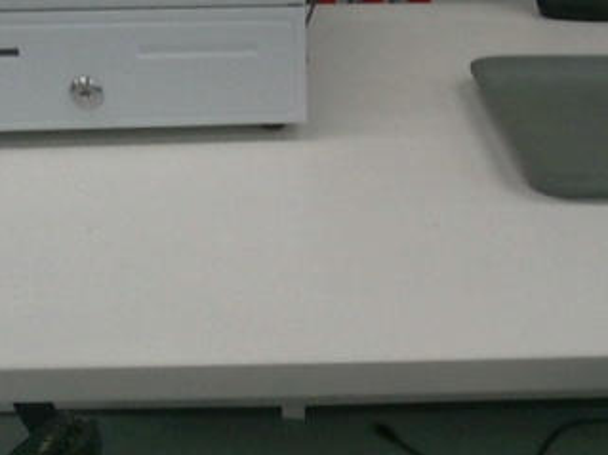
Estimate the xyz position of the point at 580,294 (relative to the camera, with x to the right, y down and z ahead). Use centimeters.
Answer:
(13.8, 3.3, 38.1)

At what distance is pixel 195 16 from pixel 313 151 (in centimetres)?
12.0

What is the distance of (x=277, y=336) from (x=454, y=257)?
0.380 ft

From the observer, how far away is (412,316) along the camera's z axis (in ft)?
1.201

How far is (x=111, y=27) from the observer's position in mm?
519

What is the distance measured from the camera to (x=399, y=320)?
0.363m

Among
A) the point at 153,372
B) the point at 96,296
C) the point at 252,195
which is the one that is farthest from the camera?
the point at 252,195

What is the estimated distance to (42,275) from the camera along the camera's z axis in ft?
1.333

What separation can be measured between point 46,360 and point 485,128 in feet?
1.224

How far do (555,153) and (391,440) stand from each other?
0.887 metres

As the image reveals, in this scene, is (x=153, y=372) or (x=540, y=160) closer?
(x=153, y=372)

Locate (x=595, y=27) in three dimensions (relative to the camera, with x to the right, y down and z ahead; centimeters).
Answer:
(32.4, -22.4, 85.3)

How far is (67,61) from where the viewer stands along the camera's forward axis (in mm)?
527

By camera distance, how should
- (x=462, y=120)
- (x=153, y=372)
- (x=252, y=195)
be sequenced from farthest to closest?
(x=462, y=120)
(x=252, y=195)
(x=153, y=372)

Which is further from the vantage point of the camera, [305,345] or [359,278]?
[359,278]

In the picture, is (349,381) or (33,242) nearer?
(349,381)

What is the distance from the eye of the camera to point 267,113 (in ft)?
1.805

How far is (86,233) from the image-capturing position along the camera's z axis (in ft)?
1.462

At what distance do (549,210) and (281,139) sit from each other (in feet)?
0.669

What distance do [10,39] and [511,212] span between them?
1.130ft

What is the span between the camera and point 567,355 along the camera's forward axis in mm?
337

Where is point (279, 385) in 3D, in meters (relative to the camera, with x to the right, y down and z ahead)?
(-0.011, 0.071, 0.342)

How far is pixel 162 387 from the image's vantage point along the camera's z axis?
1.121 ft
